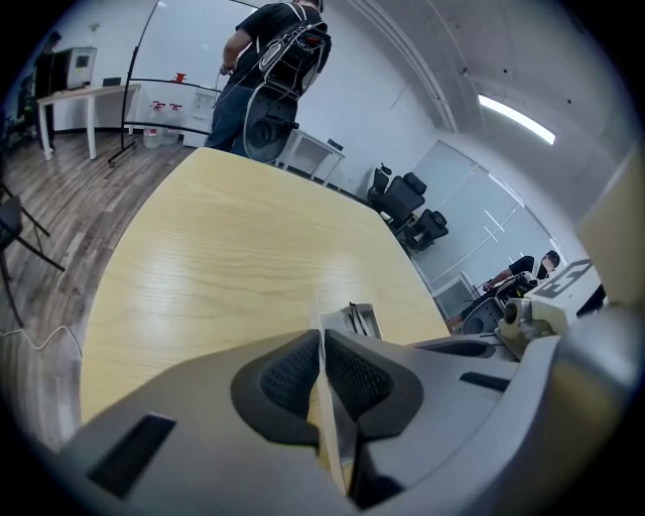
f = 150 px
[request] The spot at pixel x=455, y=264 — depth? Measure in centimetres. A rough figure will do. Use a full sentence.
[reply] The camera sees the spot at pixel x=455, y=264 at a depth of 242 cm.
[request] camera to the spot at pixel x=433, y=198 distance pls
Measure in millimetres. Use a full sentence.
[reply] The spot at pixel x=433, y=198 is at a depth of 2826 mm.
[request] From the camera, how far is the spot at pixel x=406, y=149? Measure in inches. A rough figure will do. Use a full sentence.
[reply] Looking through the camera, the spot at pixel x=406, y=149 is about 112 in away.
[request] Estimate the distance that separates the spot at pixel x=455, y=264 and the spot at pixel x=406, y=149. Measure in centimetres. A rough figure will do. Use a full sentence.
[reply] A straight line from the spot at pixel x=455, y=264 to the spot at pixel x=406, y=149 would be 273 cm long.
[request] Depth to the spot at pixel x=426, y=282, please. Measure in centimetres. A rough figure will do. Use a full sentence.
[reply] The distance from the camera to the spot at pixel x=426, y=282 is 282 cm.
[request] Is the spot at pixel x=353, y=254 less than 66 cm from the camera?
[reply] Yes.
